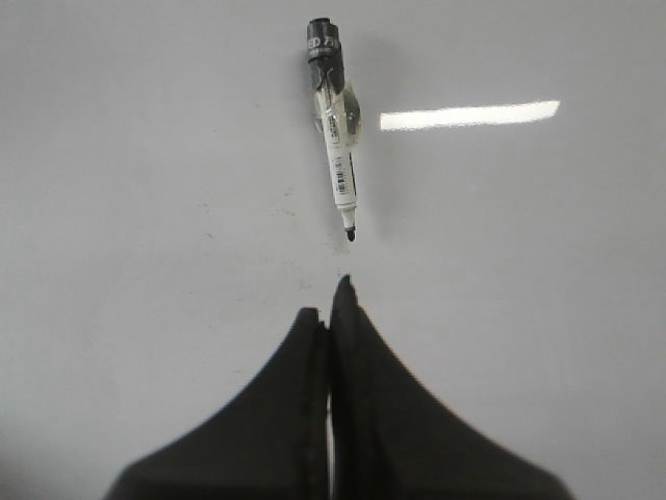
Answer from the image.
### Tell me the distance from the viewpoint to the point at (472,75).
Approximately 32.8cm

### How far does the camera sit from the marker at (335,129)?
Approximately 31.7cm

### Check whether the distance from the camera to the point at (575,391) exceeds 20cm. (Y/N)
Y

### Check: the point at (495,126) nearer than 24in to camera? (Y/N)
Y

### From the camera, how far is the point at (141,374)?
Approximately 36.8cm

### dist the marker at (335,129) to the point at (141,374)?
Approximately 22.1cm

